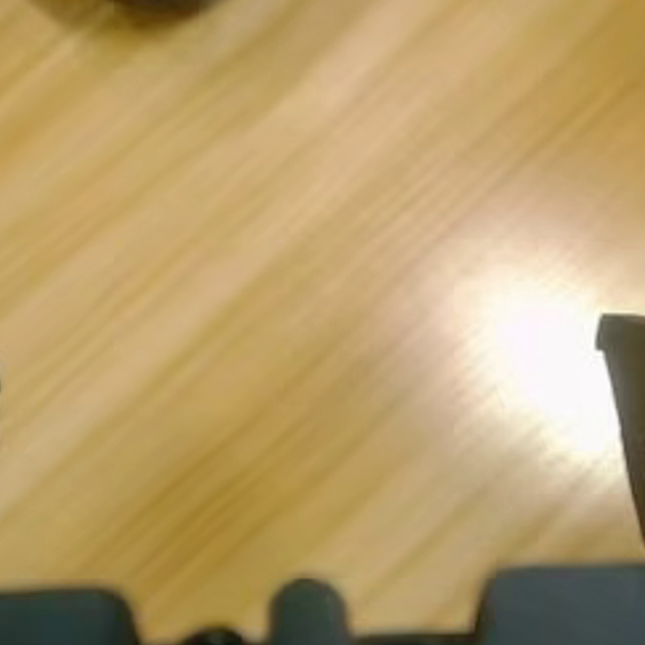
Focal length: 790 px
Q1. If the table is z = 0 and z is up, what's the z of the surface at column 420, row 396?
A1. Around 0.0 centimeters

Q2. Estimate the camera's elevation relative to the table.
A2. Around 24.3 centimeters

